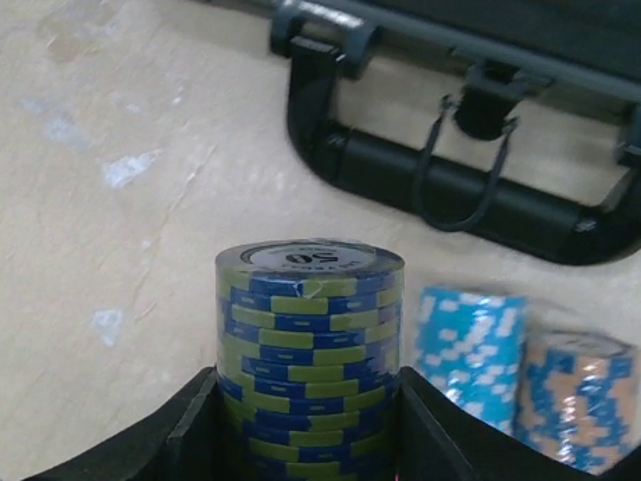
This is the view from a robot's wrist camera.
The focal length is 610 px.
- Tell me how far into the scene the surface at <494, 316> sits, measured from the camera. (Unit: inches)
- 8.1 in
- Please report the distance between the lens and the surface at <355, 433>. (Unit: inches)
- 4.3 in
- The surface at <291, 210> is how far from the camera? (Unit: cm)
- 25.6 cm
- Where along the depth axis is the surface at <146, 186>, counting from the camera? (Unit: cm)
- 26.7 cm
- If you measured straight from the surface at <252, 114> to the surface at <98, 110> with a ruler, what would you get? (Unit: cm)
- 7.2 cm
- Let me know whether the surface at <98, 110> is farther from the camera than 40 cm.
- No
